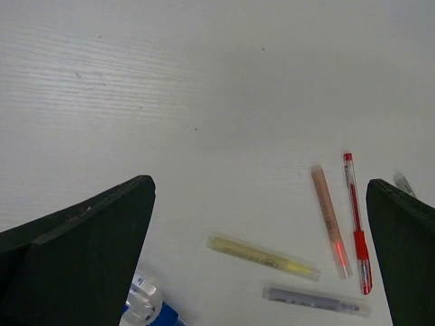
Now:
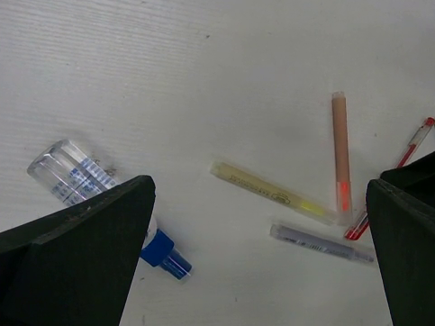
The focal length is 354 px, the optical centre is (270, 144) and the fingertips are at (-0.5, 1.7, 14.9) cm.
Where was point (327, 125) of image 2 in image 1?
[308, 194]
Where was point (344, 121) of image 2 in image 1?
[323, 189]
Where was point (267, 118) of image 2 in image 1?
[254, 193]
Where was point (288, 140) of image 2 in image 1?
[274, 210]
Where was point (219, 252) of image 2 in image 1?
[218, 317]
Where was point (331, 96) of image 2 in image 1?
[311, 169]
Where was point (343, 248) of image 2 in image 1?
[330, 301]
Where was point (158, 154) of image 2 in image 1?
[159, 234]
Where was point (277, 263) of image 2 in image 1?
[272, 322]
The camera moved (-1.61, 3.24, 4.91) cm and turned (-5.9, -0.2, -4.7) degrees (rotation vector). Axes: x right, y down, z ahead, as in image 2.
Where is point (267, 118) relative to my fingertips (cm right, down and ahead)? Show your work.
Match in image 1: (254, 193)
Lens distortion: small
Corrected for the turn = (254, 193) rotated by (5.9, 0.2, 4.7) degrees = (253, 155)
Parallax in y = 155 - 118 = 37 px
Pixels from centre = 155 - 144 = 11 px
Depth = (focal length * move down - pixels from centre * move ahead) / parallax = (354 * 3.24 - 11 * 4.91) / 37 = (1146.96 - 54.01) / 37 = 1092.95 / 37 = 29.5 cm
Right of the camera = (x - centre x) * depth / focal length = (267 - 270) * 29.5 / 354 = -0.2 cm
Down from the camera = (y - centre y) * depth / focal length = (118 - 144) * 29.5 / 354 = -2.2 cm
Offset = (right, down, depth) - fingertips = (-0.2, -2.2, 29.5) - (-0.5, 1.7, 14.9) = (0.3, -3.9, 14.6) cm
Between the fingers? no
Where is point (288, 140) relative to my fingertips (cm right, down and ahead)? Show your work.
Match in image 1: (274, 210)
Lens distortion: small
Corrected for the turn = (274, 210) rotated by (5.9, 0.2, 4.7) degrees = (271, 173)
Parallax in y = 173 - 140 = 33 px
Pixels from centre = 173 - 144 = 29 px
Depth = (focal length * move down - pixels from centre * move ahead) / parallax = (354 * 3.24 - 29 * 4.91) / 33 = (1146.96 - 142.39) / 33 = 1004.57 / 33 = 30.4 cm
Right of the camera = (x - centre x) * depth / focal length = (288 - 270) * 30.4 / 354 = 1.5 cm
Down from the camera = (y - centre y) * depth / focal length = (140 - 144) * 30.4 / 354 = -0.3 cm
Offset = (right, down, depth) - fingertips = (1.5, -0.3, 30.4) - (-0.5, 1.7, 14.9) = (2.0, -2.0, 15.5) cm
Between the fingers? no
